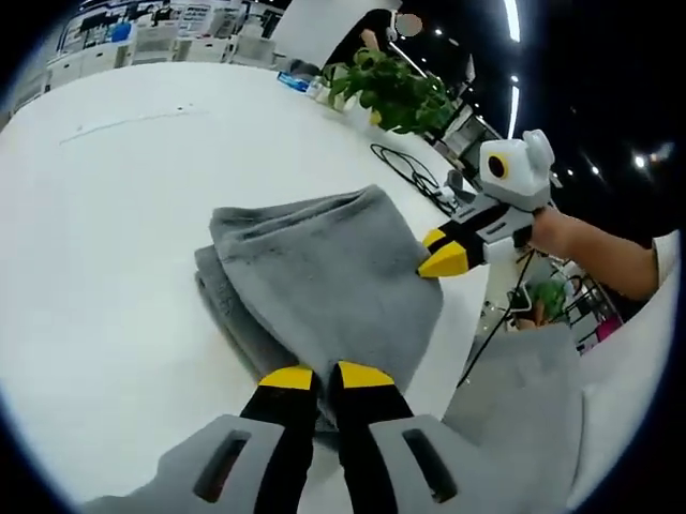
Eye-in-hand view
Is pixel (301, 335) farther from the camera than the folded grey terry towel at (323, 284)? no
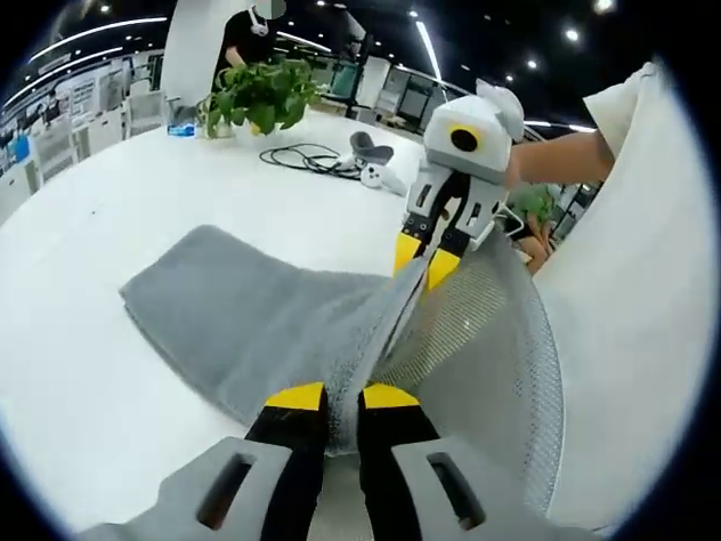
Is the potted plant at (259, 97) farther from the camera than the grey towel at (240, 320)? yes
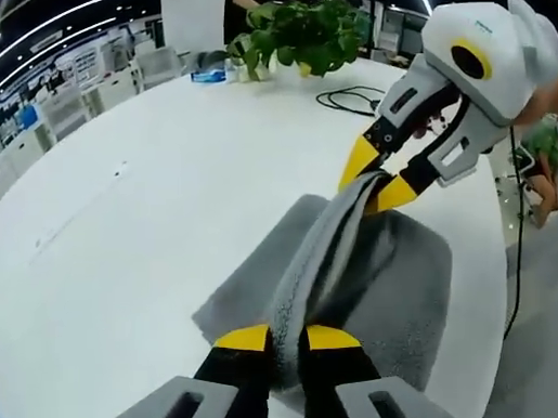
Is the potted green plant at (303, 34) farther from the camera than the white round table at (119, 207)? yes
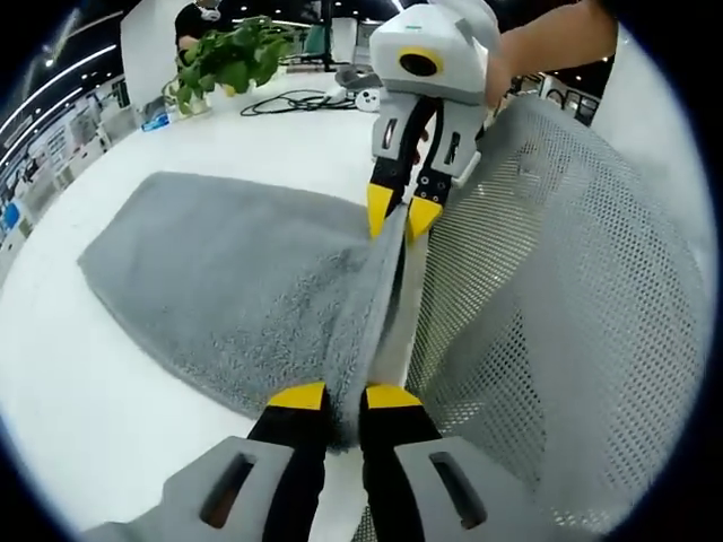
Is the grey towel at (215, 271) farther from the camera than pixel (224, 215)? no
